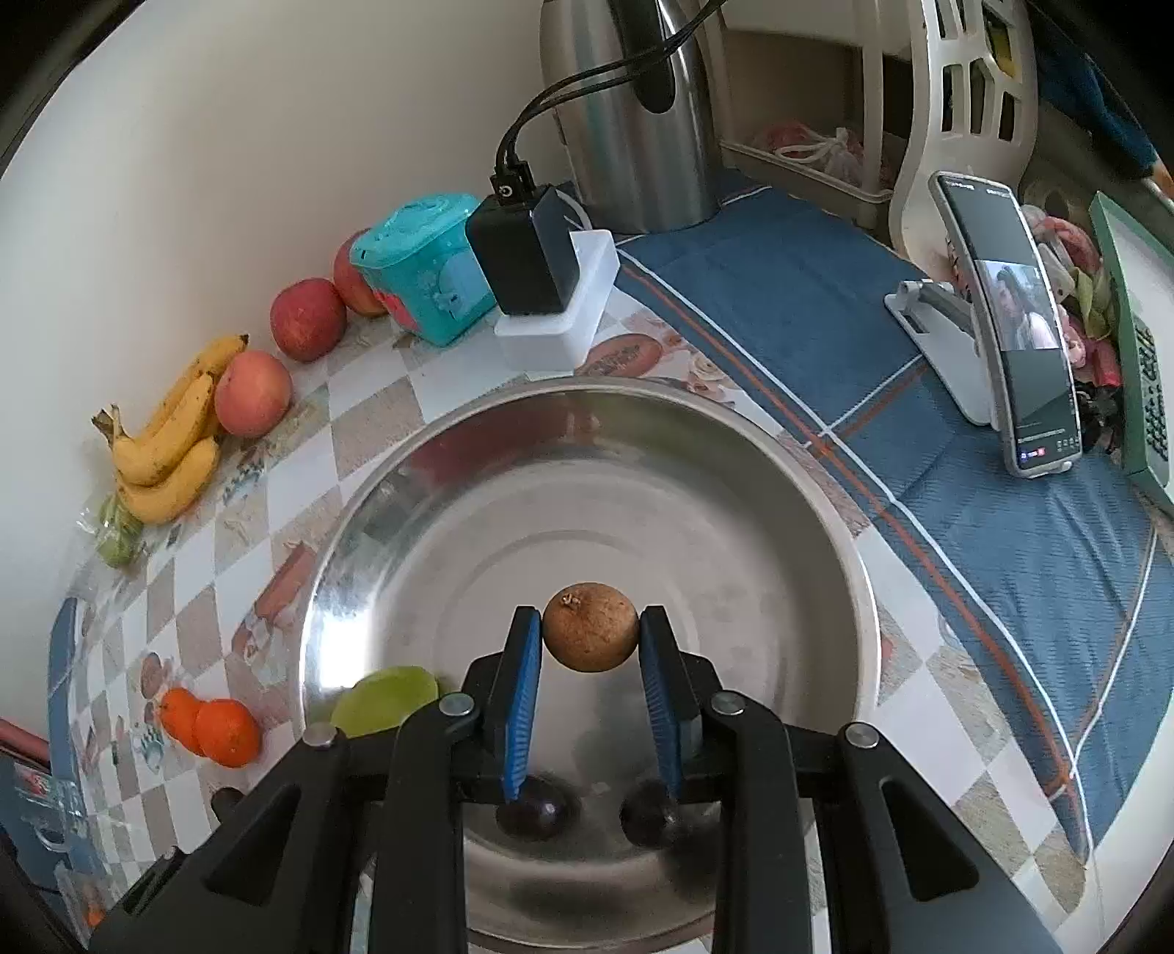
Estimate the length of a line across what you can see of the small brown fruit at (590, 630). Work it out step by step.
Real size ≈ 2.4 cm
Edge pixels: (590, 583), (590, 671)
Size in the image = 671 - 583 = 88 px
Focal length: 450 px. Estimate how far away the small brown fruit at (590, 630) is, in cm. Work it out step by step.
Distance = focal length · real size / size in the image = 450 · 2.4 / 88 = 12.3 cm
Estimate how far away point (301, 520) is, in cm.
24.3
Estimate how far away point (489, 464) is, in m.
0.21
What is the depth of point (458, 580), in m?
0.20
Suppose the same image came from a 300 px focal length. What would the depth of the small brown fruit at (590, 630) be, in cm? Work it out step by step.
Distance = focal length · real size / size in the image = 300 · 2.4 / 88 = 8.2 cm
